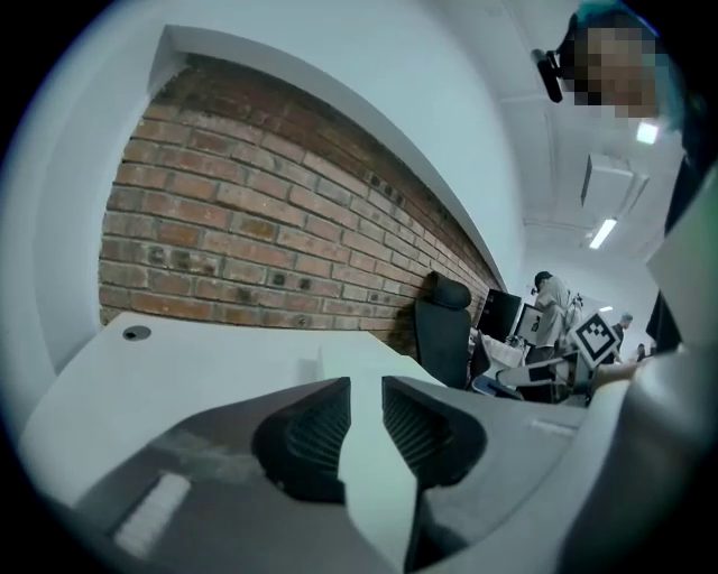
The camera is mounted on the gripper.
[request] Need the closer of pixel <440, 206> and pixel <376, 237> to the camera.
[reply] Pixel <376, 237>.
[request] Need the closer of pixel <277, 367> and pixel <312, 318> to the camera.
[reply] Pixel <277, 367>.
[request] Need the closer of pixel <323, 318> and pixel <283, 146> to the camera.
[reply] Pixel <283, 146>.
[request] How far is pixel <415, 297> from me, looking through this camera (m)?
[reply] 0.844 meters.
